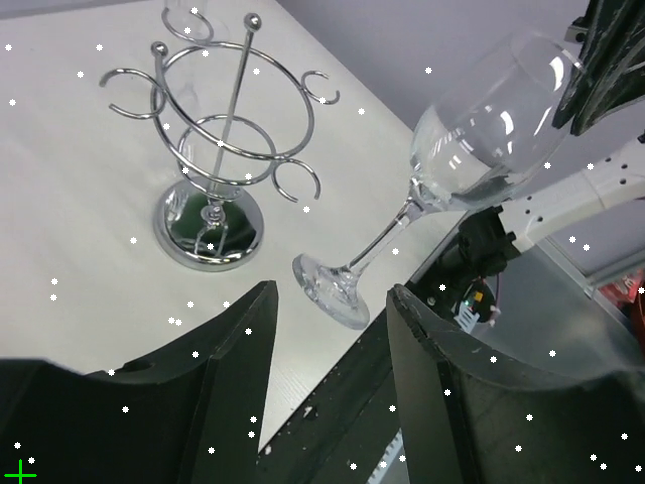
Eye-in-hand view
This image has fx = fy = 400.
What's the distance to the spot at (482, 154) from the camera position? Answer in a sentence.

The camera is 0.214 m from the spot at (482, 154).

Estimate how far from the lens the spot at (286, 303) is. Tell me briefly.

0.538 m or so.

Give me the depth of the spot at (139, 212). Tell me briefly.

Estimated at 0.519 m.

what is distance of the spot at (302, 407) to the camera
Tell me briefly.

0.474 m or so.

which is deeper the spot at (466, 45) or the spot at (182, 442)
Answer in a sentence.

The spot at (466, 45) lies farther out.

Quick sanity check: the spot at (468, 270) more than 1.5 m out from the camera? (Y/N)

N.

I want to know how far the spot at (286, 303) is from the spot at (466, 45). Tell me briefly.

roughly 0.613 m

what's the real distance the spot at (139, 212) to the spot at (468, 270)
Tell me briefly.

Best guess: 0.488 m.

